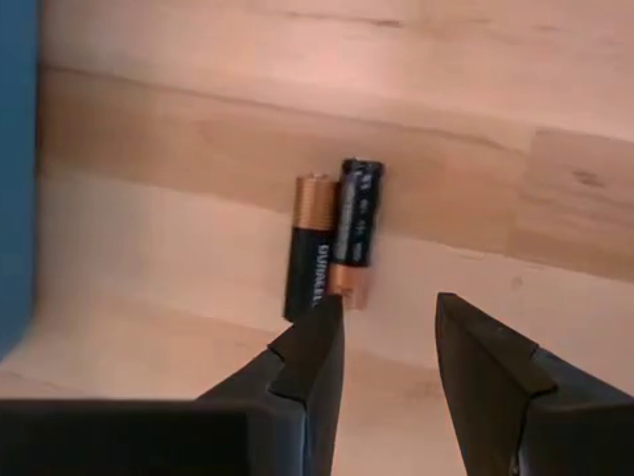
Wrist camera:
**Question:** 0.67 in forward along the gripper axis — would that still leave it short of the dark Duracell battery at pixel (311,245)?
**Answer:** yes

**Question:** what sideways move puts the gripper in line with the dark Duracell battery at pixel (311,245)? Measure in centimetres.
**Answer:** 2.2 cm left, approximately.

